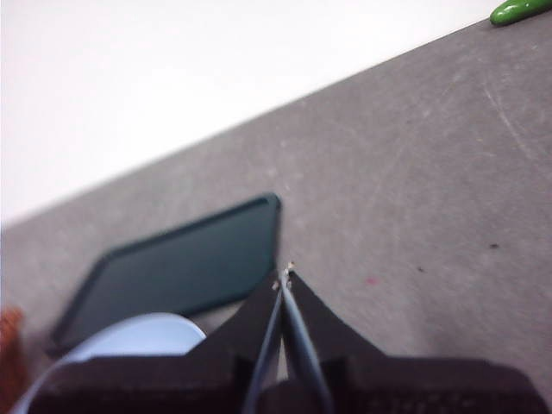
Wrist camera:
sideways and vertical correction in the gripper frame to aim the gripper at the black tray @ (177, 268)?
114 mm left and 142 mm down.
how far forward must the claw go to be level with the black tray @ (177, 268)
262 mm.
